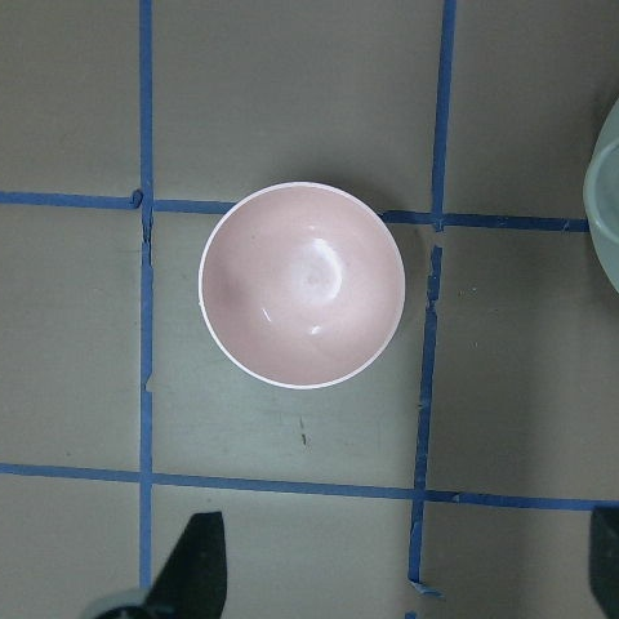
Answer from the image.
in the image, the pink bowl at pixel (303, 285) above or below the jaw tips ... Above
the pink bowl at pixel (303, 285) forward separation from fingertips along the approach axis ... 13 inches
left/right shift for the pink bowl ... Left by 2 inches
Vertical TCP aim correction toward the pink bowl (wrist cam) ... Up
